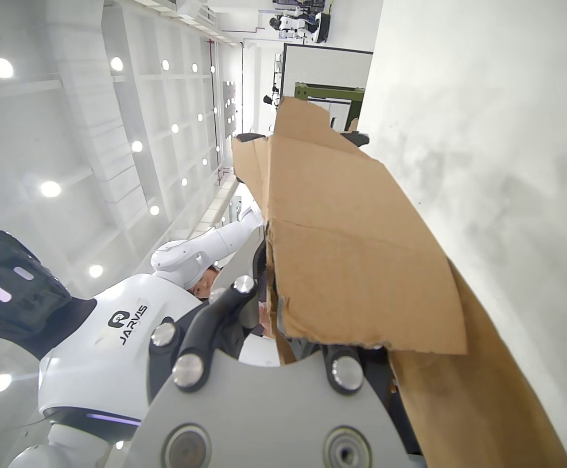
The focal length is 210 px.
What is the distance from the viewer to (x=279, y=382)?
2.21 inches

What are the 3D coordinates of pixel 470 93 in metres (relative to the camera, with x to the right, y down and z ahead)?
(0.212, -0.141, 0.208)

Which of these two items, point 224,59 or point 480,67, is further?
point 224,59

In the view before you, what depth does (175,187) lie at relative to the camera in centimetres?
594.2

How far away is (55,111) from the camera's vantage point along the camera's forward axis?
3.161 meters

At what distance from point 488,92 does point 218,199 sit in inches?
288.27

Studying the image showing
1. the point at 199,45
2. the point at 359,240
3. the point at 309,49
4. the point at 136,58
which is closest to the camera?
the point at 359,240

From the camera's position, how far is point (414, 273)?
0.079 metres

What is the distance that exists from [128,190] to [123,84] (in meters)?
2.191

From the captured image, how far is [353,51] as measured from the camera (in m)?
1.397

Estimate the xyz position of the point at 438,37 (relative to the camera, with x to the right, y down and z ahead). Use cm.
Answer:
(21.9, -24.9, 25.4)

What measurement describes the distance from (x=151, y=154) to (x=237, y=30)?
4132 millimetres

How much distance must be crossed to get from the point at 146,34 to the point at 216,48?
263.8 cm

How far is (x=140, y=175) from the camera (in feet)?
16.605

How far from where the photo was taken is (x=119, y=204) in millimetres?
4402

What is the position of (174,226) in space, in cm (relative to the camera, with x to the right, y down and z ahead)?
(-288.4, 9.5, 592.9)

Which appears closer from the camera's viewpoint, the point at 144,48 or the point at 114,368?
the point at 114,368

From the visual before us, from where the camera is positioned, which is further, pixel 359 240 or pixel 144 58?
pixel 144 58

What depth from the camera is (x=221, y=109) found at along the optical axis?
23.105 feet

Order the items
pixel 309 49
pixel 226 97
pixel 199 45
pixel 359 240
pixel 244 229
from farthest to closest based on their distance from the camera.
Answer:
pixel 226 97
pixel 199 45
pixel 309 49
pixel 244 229
pixel 359 240

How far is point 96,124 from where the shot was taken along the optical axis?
3744 millimetres

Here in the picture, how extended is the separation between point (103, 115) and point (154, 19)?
242.8 cm

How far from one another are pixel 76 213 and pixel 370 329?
518.7 centimetres
